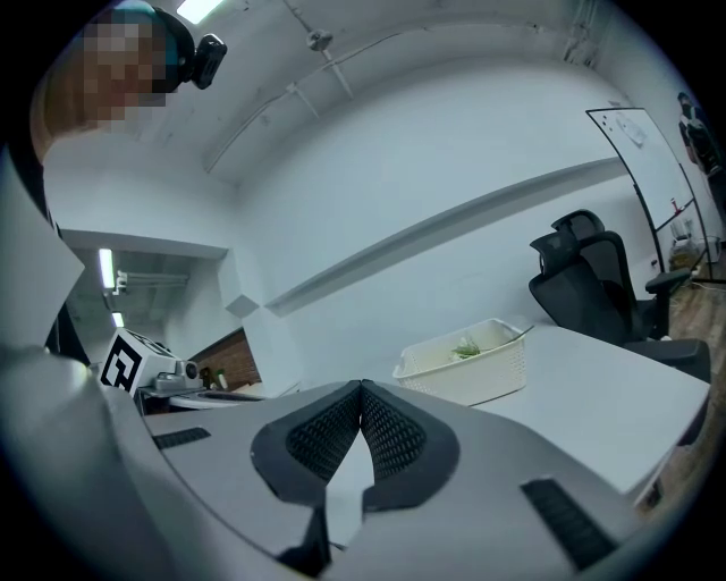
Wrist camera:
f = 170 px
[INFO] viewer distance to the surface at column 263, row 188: 1.47 m
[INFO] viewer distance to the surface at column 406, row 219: 1.03 m
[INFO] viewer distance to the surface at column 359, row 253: 1.17 m
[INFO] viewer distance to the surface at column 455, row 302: 1.08 m
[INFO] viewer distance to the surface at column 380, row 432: 0.08 m
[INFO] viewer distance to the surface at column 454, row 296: 1.08 m
